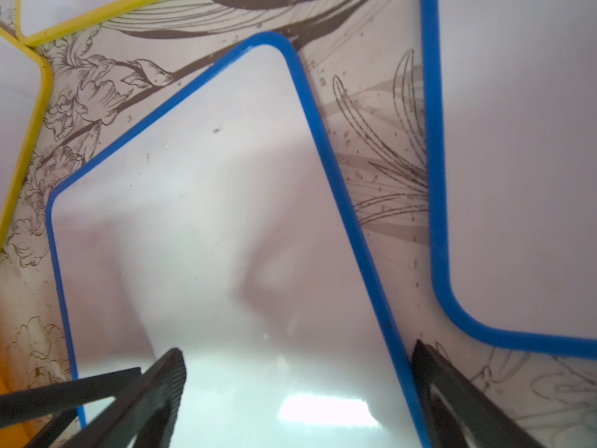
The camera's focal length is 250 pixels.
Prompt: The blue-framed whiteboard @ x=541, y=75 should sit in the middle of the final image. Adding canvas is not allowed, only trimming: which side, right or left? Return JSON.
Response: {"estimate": "left"}

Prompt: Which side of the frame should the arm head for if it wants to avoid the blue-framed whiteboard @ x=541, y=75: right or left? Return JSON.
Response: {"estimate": "left"}

